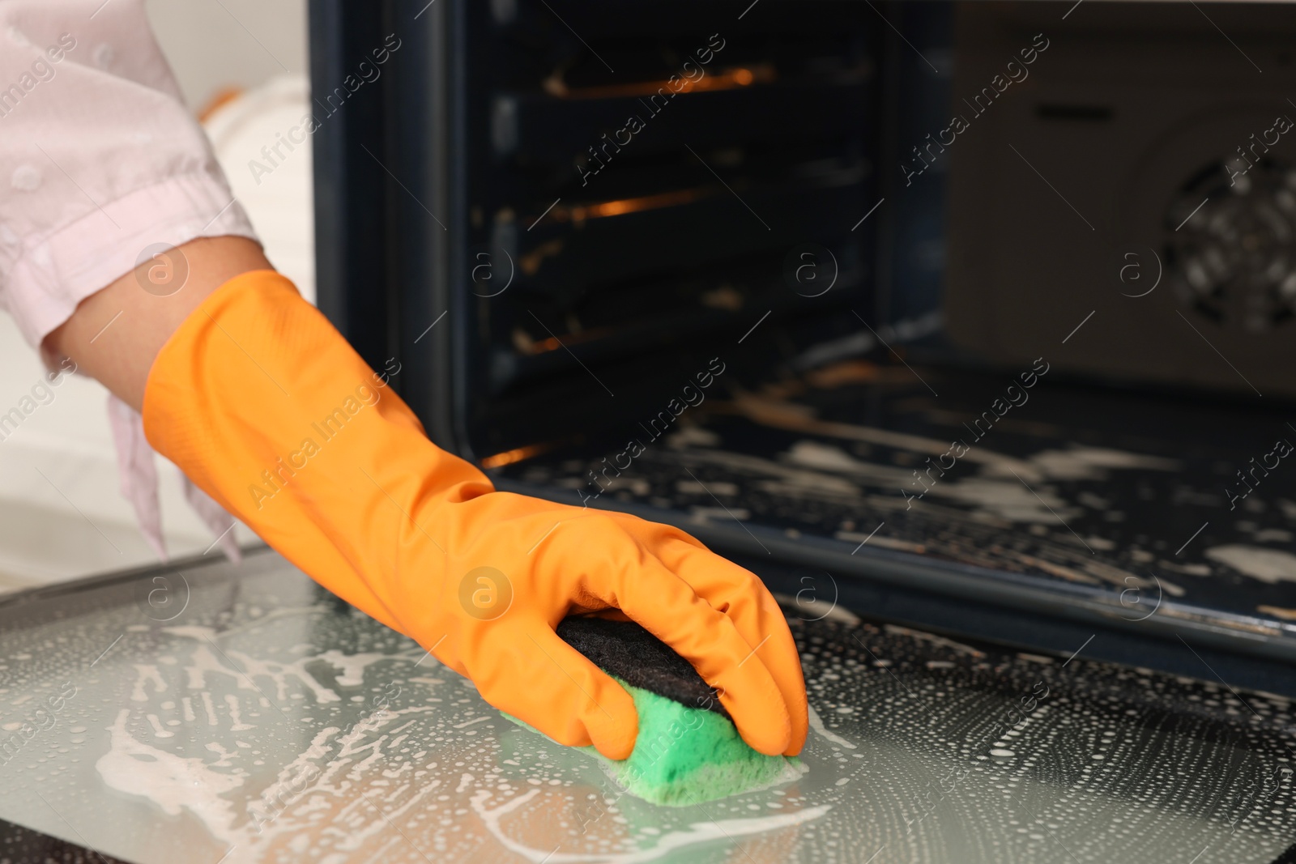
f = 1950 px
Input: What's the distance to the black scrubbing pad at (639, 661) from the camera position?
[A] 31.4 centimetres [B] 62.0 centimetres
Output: B
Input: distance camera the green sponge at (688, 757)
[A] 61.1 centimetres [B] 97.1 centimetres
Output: A
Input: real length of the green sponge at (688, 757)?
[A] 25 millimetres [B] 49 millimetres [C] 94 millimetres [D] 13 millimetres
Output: C
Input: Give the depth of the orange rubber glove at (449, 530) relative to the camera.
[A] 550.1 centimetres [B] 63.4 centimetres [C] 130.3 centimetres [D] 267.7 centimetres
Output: B
